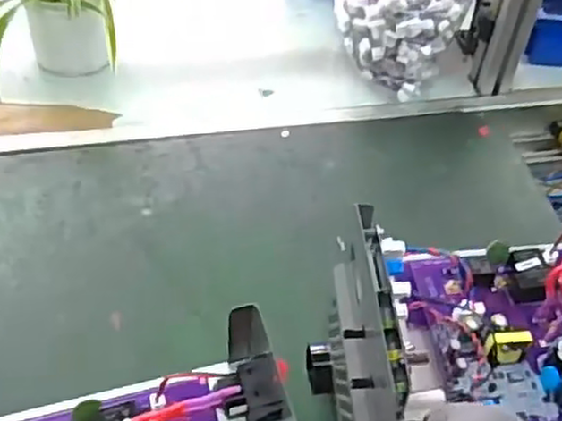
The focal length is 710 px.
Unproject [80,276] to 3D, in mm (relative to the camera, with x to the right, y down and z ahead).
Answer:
(-176, 58, 638)

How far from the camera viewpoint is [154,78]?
0.87 meters

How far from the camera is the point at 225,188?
71.3 centimetres

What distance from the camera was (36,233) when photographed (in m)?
0.67

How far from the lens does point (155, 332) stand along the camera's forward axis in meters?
0.60

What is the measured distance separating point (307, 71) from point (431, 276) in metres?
0.54

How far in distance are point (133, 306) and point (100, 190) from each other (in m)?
0.15

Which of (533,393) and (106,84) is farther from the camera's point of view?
(106,84)

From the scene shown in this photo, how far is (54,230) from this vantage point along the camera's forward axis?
26.53 inches

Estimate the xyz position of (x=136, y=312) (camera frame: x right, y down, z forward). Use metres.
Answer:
(-0.122, 0.086, 0.610)

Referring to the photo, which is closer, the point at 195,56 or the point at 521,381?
the point at 521,381

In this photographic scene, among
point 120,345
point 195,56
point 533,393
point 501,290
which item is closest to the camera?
point 533,393

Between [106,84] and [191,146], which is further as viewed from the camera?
[106,84]

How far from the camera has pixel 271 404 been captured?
0.37 metres

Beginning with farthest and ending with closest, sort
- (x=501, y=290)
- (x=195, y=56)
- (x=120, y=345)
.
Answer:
(x=195, y=56)
(x=120, y=345)
(x=501, y=290)

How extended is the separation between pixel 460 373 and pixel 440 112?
18.33 inches

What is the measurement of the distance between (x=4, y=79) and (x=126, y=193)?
0.850ft

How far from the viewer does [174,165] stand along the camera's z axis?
737 millimetres

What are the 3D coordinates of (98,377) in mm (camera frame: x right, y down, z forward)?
(-144, 132, 571)

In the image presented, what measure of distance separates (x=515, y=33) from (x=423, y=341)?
0.46 meters

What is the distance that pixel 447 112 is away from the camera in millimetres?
830

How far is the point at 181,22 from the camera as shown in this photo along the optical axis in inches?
34.48

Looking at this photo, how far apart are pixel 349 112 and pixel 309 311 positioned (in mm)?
316
